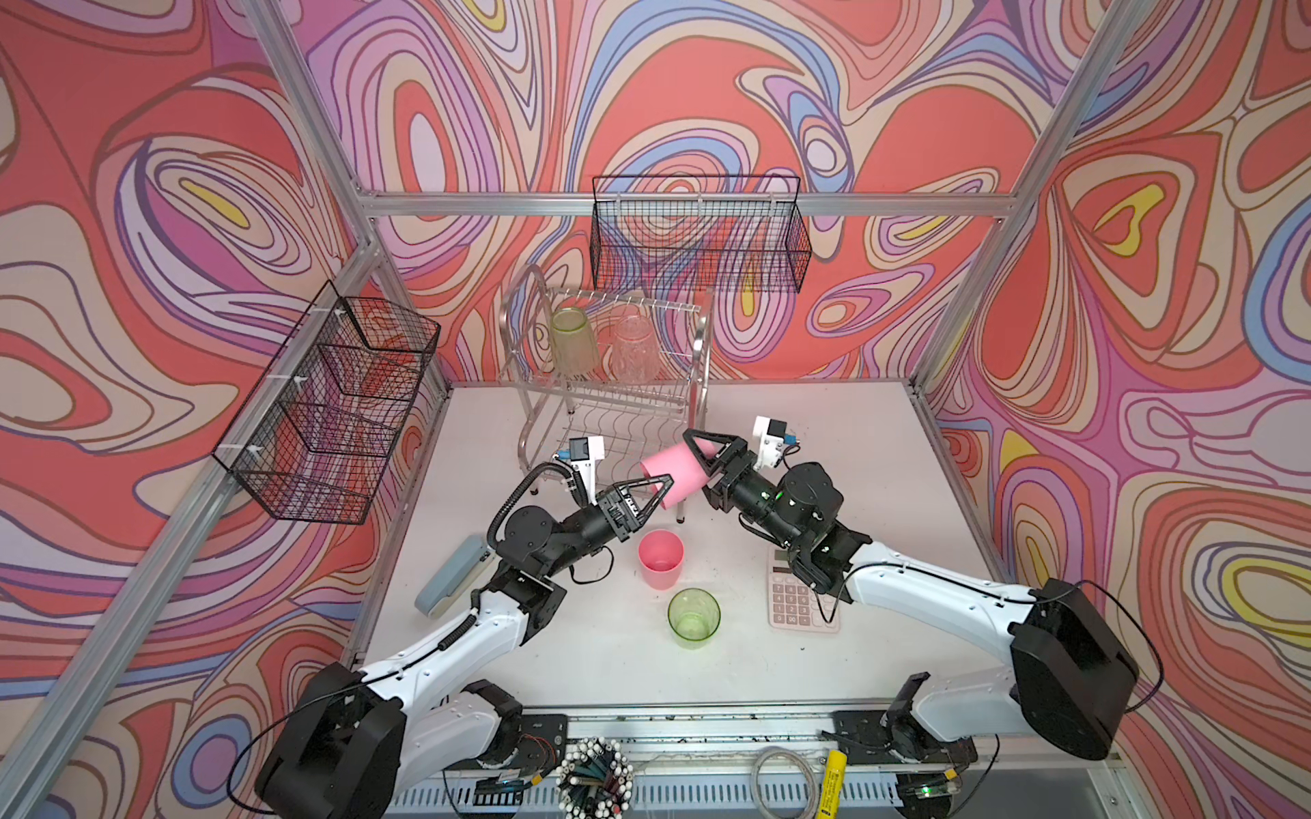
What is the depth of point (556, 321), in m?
0.83
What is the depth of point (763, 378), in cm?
127.8
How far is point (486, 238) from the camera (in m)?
0.99
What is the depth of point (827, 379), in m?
1.28
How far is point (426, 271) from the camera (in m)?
1.04
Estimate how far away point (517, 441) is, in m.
0.94
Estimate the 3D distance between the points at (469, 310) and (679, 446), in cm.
67.7
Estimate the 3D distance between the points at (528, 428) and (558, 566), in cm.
38.8
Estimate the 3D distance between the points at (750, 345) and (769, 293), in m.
0.14
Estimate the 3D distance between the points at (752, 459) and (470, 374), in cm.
85.5
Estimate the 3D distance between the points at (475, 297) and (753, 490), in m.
0.77
